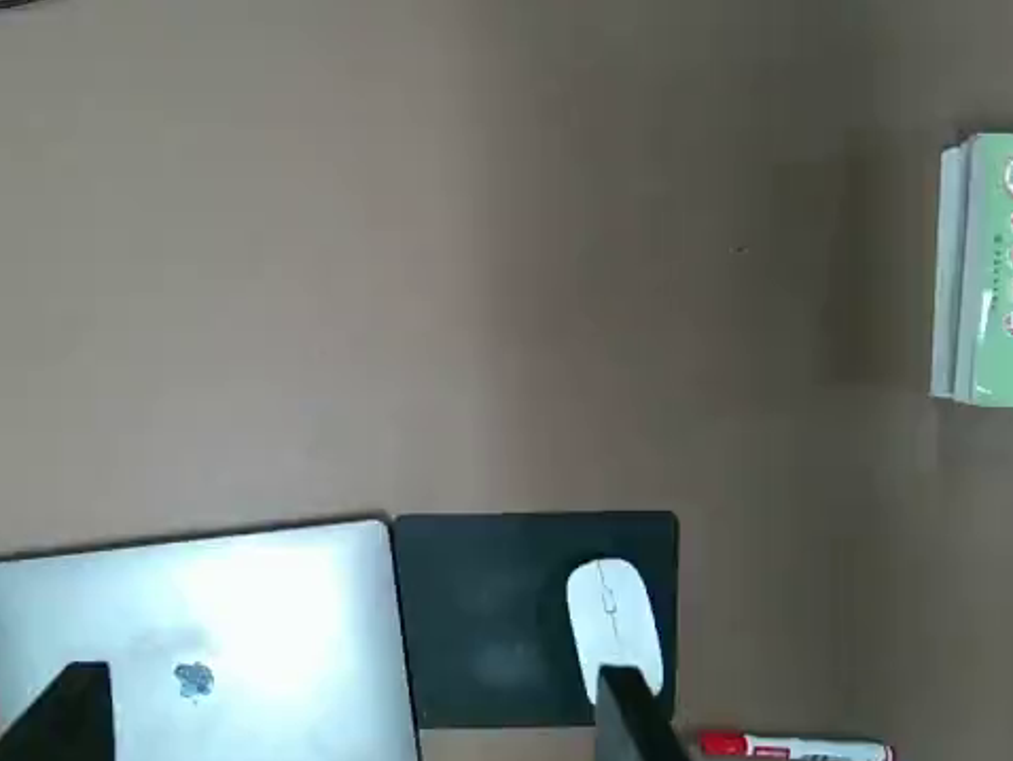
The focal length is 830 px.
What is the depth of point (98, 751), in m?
0.135
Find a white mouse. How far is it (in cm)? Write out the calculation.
Position in the image: (605, 590)
Edges: (574, 638), (653, 621)
Apparent span = √((653 - 574)² + (638 - 621)²) = 81 px
True span ≈ 5.7 cm
Distance from the camera = focal length × true span / apparent span = 830 × 5.7 / 81 = 58.4 cm
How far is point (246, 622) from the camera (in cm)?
59.6
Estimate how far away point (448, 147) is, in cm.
56.6
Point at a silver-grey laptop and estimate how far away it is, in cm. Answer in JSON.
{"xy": [253, 651], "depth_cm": 59.9}
